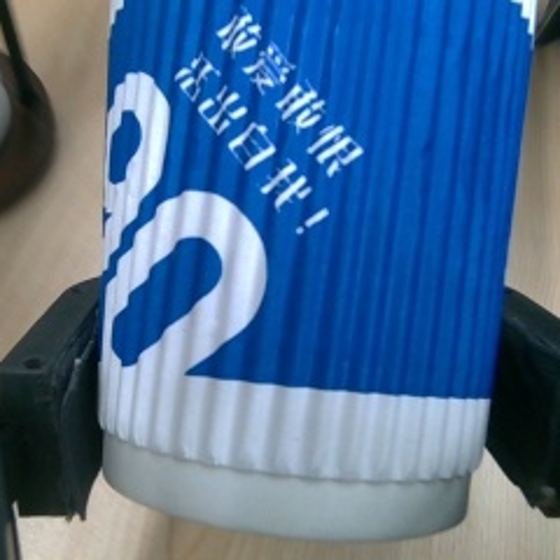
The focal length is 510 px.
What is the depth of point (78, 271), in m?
0.192
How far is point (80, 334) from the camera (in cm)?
7.7
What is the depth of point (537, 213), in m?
0.226
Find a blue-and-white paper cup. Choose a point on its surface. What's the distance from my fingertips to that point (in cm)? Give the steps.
Where the fingertips would meet: pixel (274, 313), depth ≈ 11.4 cm
Blue-and-white paper cup: pixel (316, 117), depth ≈ 5.5 cm
Ahead = object depth - fingertip depth = 5.5 - 11.4 = -5.9 cm
Right of the fingertips ≈ 0.0 cm
Down from the fingertips ≈ -2.5 cm
Total distance = √(ahead² + right² + down²) = √((-5.9)² + 0.0² + (-2.5)²) = 6.4 cm
